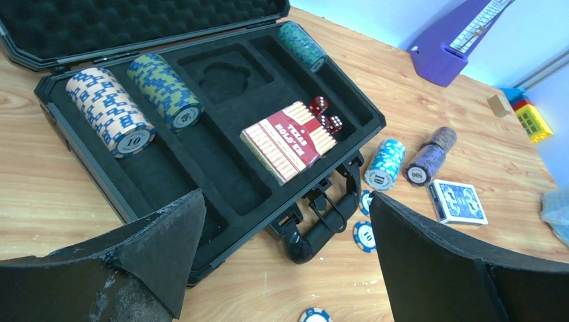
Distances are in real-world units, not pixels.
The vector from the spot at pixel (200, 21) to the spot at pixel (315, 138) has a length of 0.198 m.
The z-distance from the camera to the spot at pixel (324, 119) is 0.356 m.
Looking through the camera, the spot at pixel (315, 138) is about 0.315 m away.
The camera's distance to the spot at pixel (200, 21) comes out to 0.343 m.
